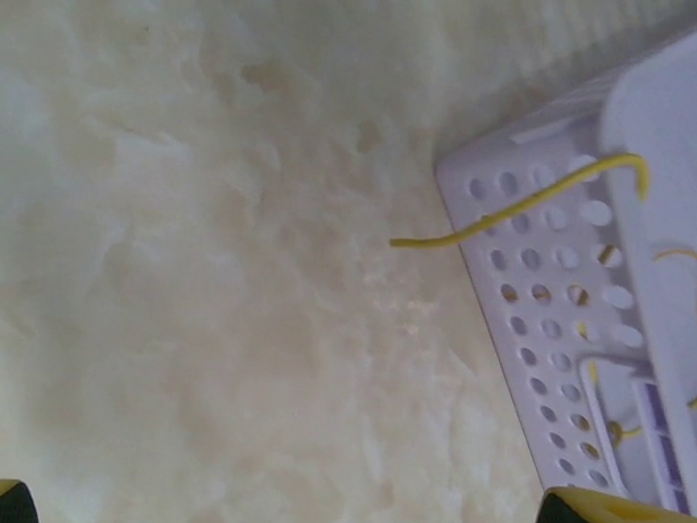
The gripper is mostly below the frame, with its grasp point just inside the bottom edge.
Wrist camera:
The distance separating the white basket at (531, 266) from the fingertips is 14.9 cm.
